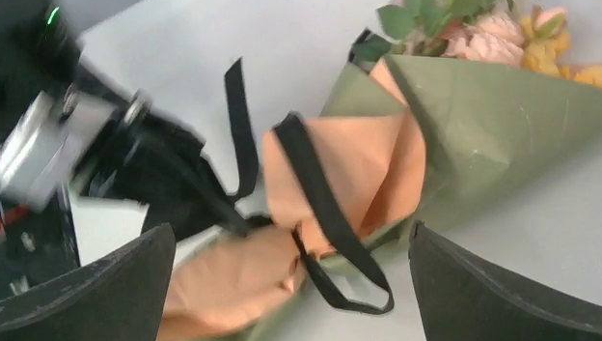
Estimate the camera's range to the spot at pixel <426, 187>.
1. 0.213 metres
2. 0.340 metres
2.
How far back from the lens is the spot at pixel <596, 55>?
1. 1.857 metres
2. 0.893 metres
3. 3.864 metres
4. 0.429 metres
4.
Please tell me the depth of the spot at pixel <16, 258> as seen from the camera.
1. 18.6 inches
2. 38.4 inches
1.
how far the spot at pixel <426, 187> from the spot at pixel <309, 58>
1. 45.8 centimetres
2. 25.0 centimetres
2.
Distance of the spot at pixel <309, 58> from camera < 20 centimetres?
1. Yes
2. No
2.
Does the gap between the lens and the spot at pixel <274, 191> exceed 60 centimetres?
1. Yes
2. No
2.
